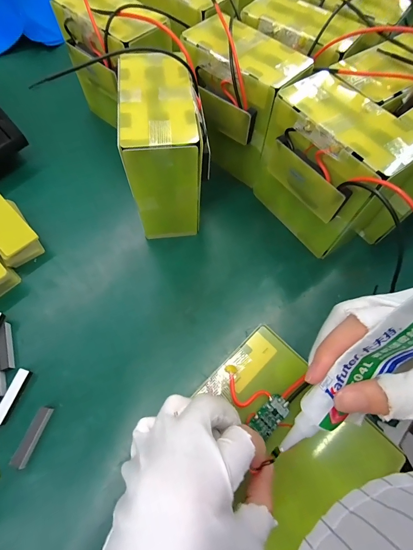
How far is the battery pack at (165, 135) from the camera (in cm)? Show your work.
Edge pixels: (159, 54), (159, 239)
True size ≈ 22.2 cm
Size in the image = 239 − 54 = 185 px
Focal length ≈ 280 px
Distance from the camera = focal length × true size / size in the image = 280 × 22.2 / 185 = 33.6 cm
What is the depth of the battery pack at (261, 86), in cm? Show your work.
Edge pixels: (276, 39), (212, 162)
True size ≈ 17.9 cm
Size in the image = √((276 − 212)² + (162 − 39)²) = 139 px
Distance from the camera = focal length × true size / size in the image = 280 × 17.9 / 139 = 36.1 cm
